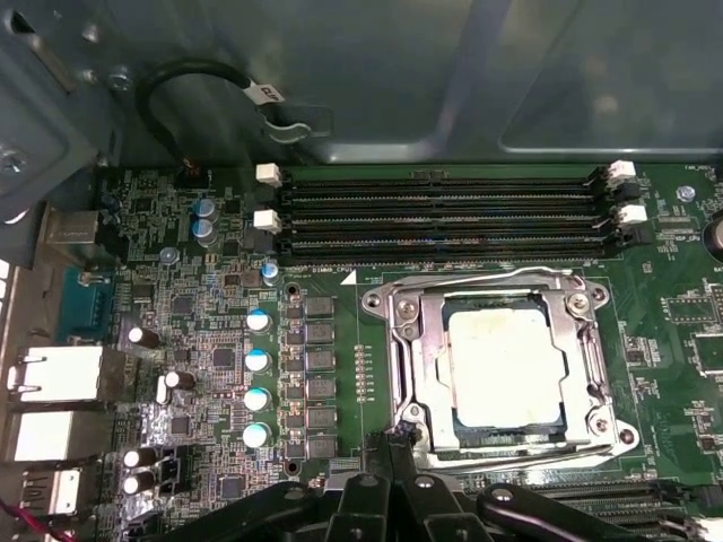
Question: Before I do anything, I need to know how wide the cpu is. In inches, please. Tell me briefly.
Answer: Approximately 1.8 in.

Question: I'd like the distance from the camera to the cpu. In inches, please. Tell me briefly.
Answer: Estimated at 6.7 in.

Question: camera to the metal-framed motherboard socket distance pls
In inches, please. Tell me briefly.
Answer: Depth: 6.7 in.

